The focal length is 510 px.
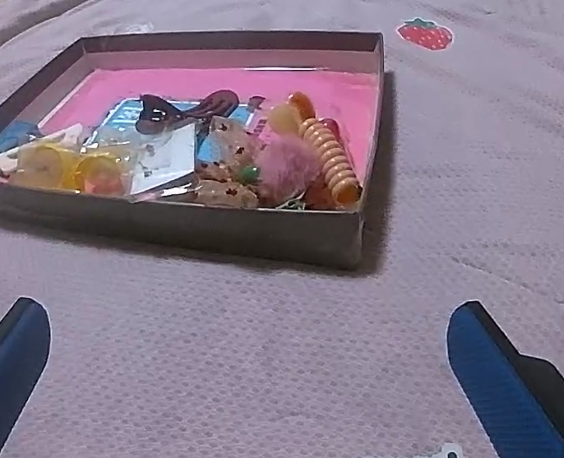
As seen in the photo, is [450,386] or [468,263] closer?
[450,386]

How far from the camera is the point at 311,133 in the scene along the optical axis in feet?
0.973

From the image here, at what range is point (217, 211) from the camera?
0.263 meters

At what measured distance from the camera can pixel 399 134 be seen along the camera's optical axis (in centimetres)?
35.1

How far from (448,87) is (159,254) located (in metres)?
0.265

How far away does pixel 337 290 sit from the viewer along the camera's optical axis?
26.3 centimetres

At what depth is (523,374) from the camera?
0.085 metres

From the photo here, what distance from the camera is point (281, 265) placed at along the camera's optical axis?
27.9cm

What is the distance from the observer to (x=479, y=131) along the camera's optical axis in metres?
0.343

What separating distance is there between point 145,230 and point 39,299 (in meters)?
0.076

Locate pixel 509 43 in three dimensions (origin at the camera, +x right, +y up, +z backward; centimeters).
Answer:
(22.7, 17.4, -43.7)

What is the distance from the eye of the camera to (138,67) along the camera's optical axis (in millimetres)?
470

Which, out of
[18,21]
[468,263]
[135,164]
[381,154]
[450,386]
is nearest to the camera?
[450,386]

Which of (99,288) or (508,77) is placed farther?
(508,77)

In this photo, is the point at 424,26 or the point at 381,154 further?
the point at 424,26

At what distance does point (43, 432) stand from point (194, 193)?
0.491 ft

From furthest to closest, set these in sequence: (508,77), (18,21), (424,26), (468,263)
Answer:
(18,21)
(424,26)
(508,77)
(468,263)

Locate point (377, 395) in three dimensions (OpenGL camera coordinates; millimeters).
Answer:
(43, -75, -216)

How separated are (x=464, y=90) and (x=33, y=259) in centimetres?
34.6

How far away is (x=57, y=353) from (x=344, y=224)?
6.48 inches

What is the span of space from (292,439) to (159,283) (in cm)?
11.5

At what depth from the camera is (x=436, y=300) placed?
25.0 cm

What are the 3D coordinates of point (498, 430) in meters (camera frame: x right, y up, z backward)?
(0.044, -0.042, -0.090)
